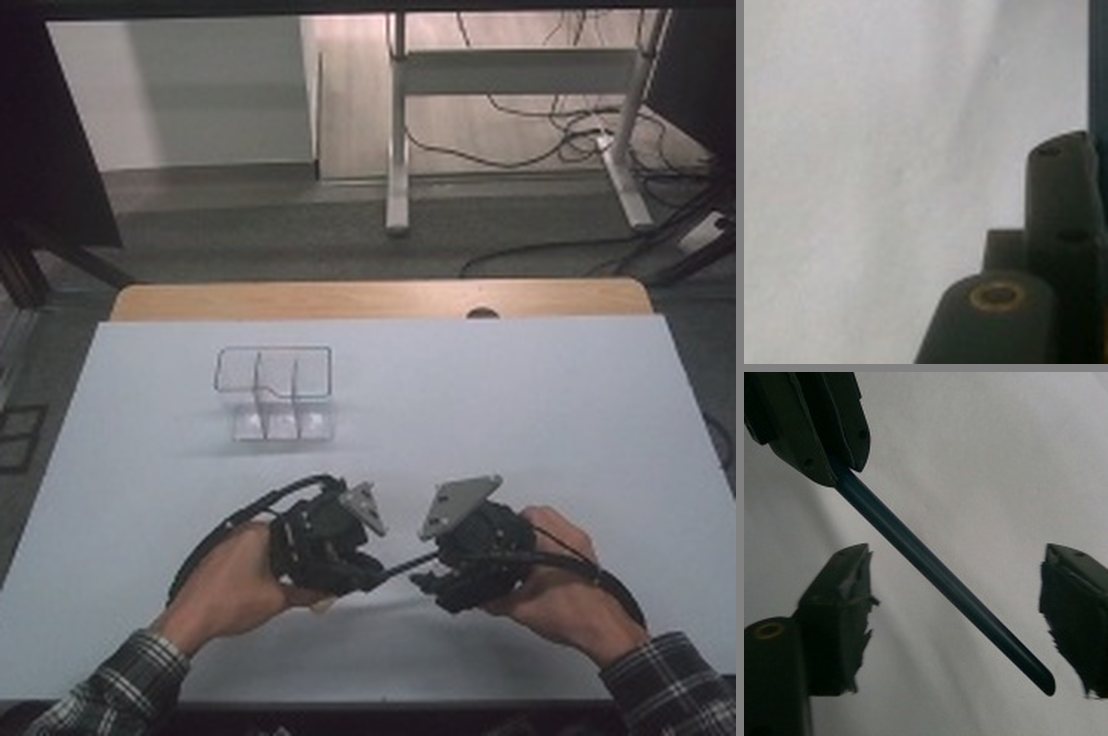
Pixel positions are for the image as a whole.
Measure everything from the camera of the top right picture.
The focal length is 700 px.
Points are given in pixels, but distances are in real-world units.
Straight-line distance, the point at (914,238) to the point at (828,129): 3.1 centimeters.
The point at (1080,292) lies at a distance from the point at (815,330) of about 8.7 centimeters.
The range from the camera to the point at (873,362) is 15.4 centimeters.
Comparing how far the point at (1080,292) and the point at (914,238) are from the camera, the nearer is the point at (1080,292).
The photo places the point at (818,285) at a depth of 15.9 centimeters.
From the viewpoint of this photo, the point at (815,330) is 15.6 centimeters away.
